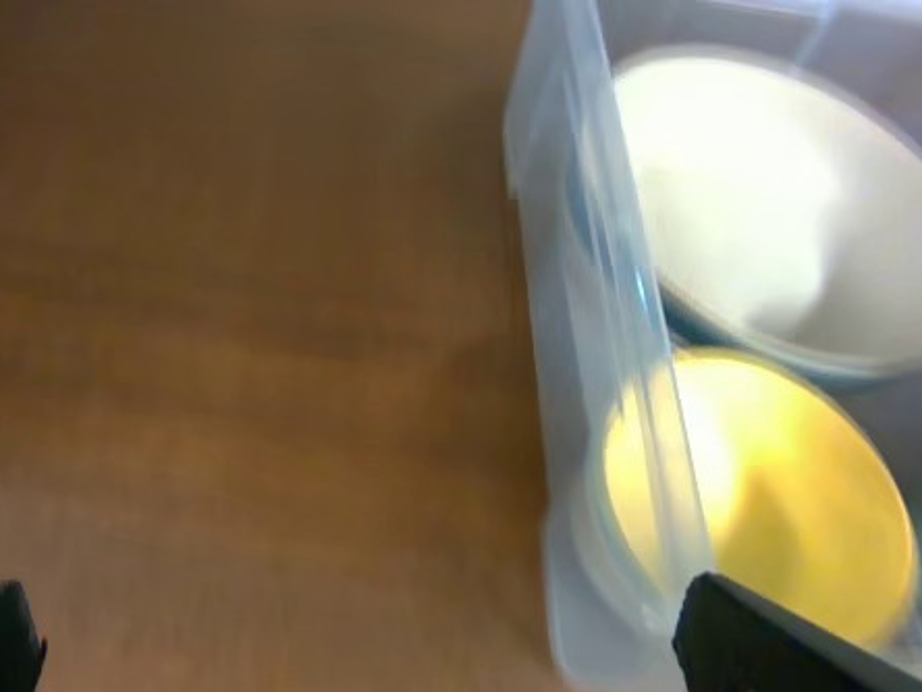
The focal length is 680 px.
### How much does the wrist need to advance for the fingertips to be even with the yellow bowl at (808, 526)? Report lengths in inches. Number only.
6.6

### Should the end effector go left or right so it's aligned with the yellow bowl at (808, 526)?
right

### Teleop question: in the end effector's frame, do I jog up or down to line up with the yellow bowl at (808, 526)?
down

